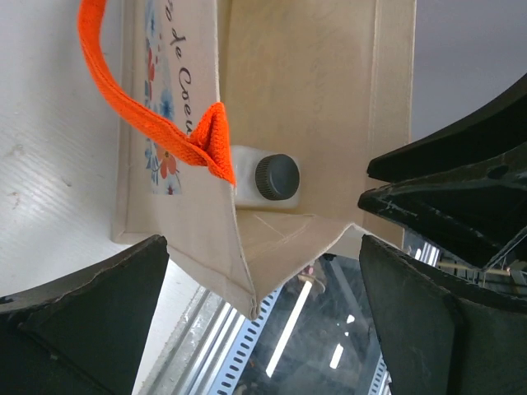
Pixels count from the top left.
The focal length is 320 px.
Q: I'm about to grab the dark round cap near (277,174). How wide is it? Tell me briefly.
A: The real width of the dark round cap near (277,174) is roughly 3.5 cm.
Q: please estimate depth for the dark round cap near (277,174)
Tell me briefly.
A: Looking through the camera, the dark round cap near (277,174) is about 24.0 cm away.
